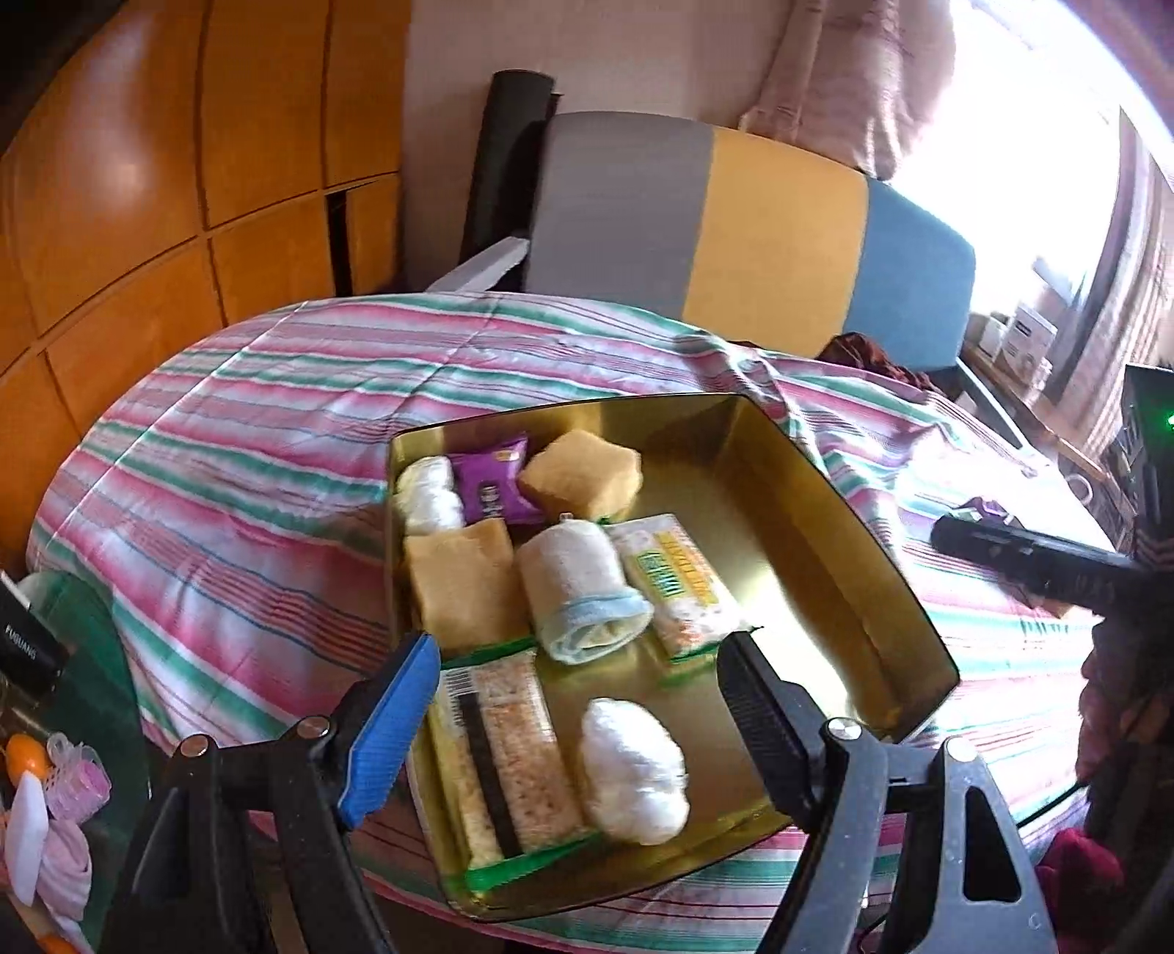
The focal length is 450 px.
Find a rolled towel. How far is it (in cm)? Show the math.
Position in the image: (580, 588)
Edges: (532, 620), (621, 565)
Apparent span = sqrt((621 - 532)^2 + (620 - 565)^2) = 105 px
Actual span ≈ 5.4 cm
Distance from the camera = focal length * actual span / apparent span = 450 * 5.4 / 105 = 23.1 cm
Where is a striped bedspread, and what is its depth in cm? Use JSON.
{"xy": [243, 456], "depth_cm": 32.4}
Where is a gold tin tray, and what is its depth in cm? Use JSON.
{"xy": [778, 514], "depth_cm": 32.2}
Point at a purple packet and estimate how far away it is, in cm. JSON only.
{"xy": [492, 489], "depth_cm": 27.9}
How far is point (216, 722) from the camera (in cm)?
17.3
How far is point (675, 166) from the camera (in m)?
0.758
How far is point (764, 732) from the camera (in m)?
0.081
